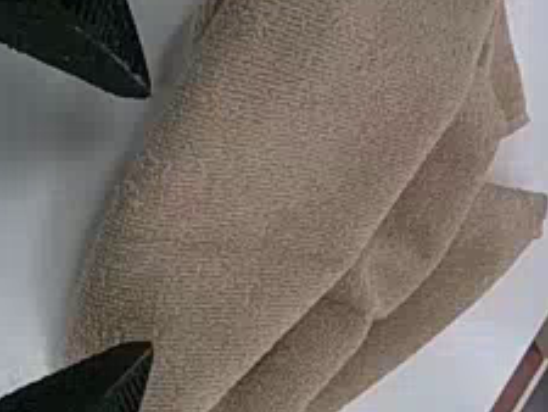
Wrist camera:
Prompt: Find the distance between the spot at pixel (378, 35) and the camera. Tell me briefly.
Response: About 26 cm.

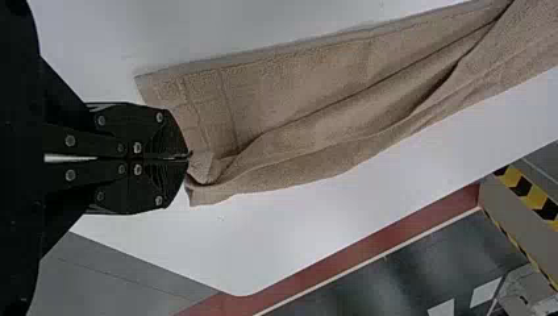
Prompt: Find the distance between the spot at pixel (204, 221) and the camera. Tell me briefly.
Response: About 39 cm.

